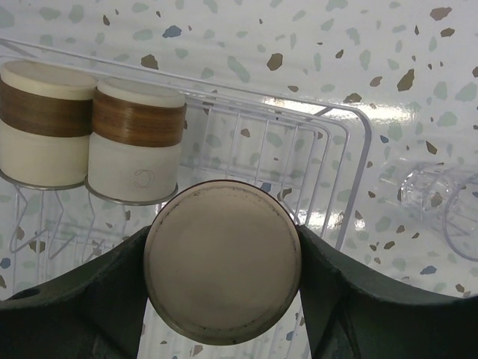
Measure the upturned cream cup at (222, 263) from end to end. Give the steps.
True span ≈ 6.4 cm
Opposite edges: (222, 179), (222, 345)
Span in pixels = 345 − 179 = 166 px
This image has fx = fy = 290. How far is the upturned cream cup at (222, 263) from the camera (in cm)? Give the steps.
Distance from the camera = focal length × true span / span in pixels = 290 × 6.4 / 166 = 11.2 cm
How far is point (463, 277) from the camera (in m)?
0.351
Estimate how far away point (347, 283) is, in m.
0.076
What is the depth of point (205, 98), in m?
0.310
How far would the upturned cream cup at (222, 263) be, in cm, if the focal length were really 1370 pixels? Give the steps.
Distance from the camera = focal length × true span / span in pixels = 1370 × 6.4 / 166 = 52.8 cm
